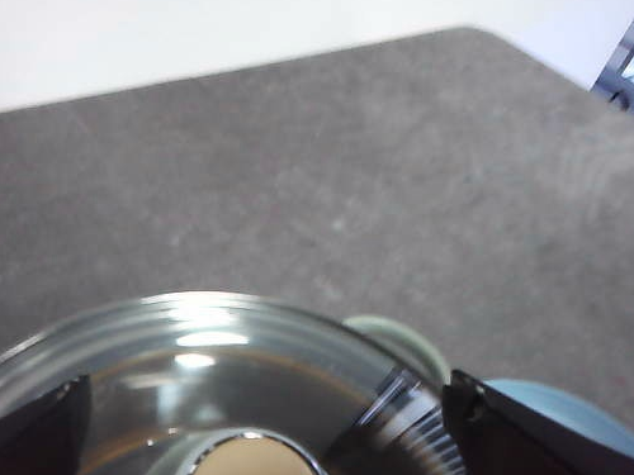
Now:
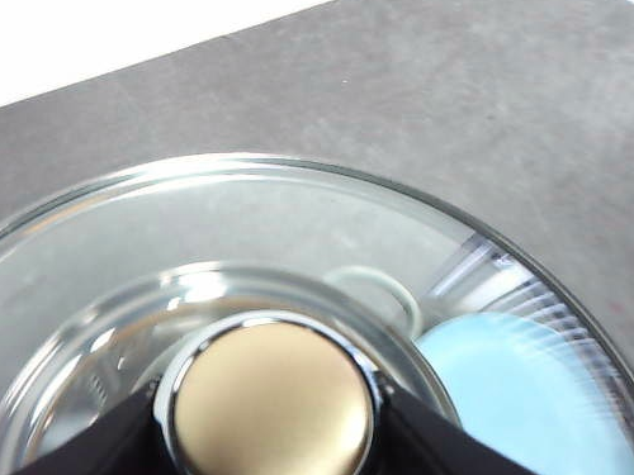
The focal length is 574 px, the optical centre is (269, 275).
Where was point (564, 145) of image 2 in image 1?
[542, 211]
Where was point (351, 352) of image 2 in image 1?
moved
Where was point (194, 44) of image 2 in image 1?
[159, 83]
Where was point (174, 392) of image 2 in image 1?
moved
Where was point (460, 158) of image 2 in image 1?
[441, 217]
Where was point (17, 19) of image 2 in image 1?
out of view
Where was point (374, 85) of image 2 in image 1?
[349, 139]
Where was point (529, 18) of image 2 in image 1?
[493, 92]
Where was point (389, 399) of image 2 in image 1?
on the gripper
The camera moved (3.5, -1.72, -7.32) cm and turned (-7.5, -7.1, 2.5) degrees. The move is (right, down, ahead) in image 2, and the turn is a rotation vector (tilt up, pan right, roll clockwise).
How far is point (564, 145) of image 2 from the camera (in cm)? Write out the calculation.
In image 1: (542, 211)
Lens distortion: small
Corrected for the turn = (542, 211) rotated by (7.5, 7.1, -2.5) degrees = (639, 111)
Shift in x = 639 - 564 = 75 px
Pixels from centre = 639 - 269 = 370 px
Depth = (focal length · move right - pixels from centre · move ahead) / shift = (574 · 3.5 - 370 · (-7.32)) / 75 = (2009 - (-2708.4)) / 75 = 4717.4 / 75 = 62.9 cm
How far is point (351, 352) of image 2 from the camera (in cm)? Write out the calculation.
In image 1: it moved, so can't triangulate
Estimated depth ≈ 10.8 cm
